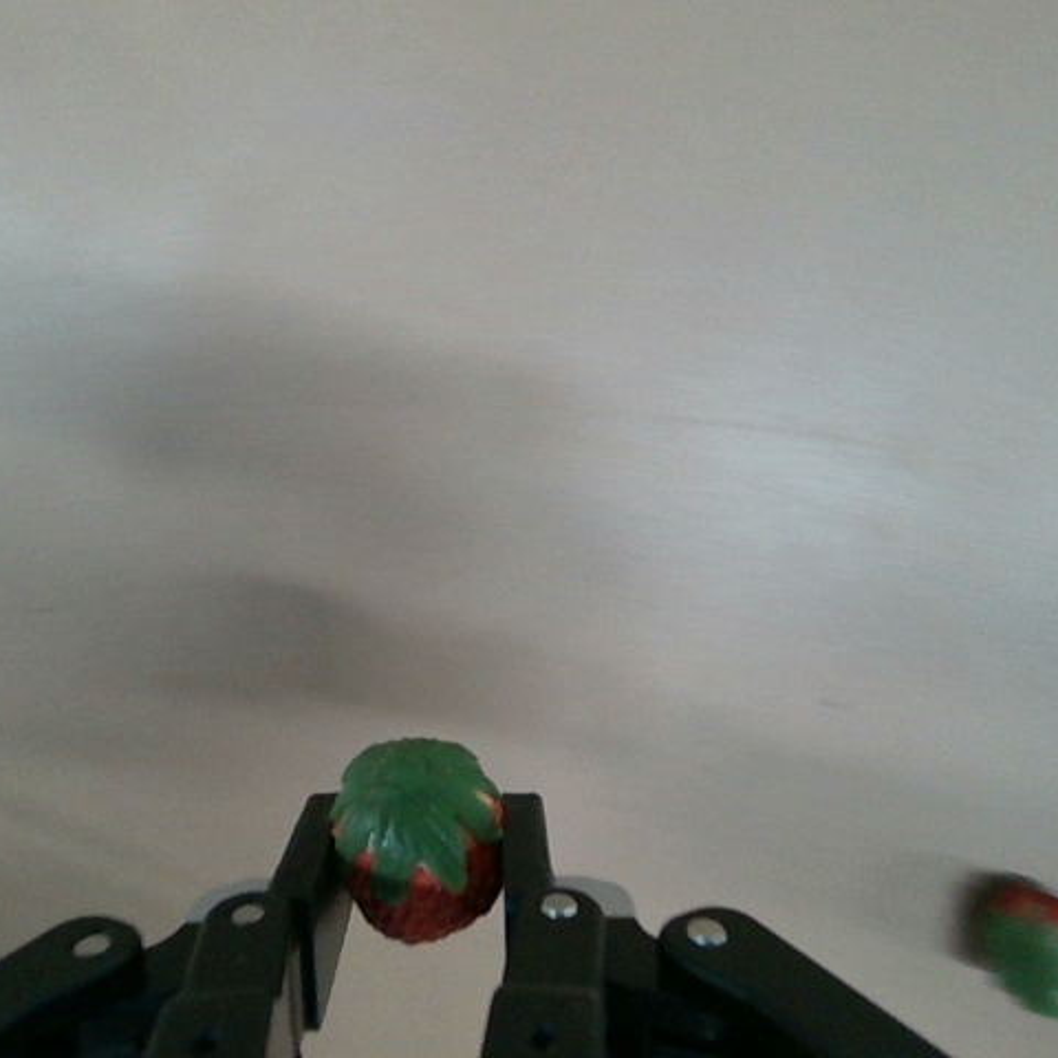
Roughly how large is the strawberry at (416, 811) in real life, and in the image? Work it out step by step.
Physical span: about 3.2 cm
Opposite edges: (416, 739), (416, 942)
Span in the image = 942 - 739 = 203 px
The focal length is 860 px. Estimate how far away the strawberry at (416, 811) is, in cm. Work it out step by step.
Depth = focal length * physical span / span in the image = 860 * 3.2 / 203 = 13.6 cm
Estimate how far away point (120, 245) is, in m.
0.237
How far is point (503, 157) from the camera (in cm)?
23.0
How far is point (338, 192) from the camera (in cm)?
23.3
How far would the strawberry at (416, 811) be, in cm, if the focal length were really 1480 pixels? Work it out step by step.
Depth = focal length * physical span / span in the image = 1480 * 3.2 / 203 = 23.3 cm
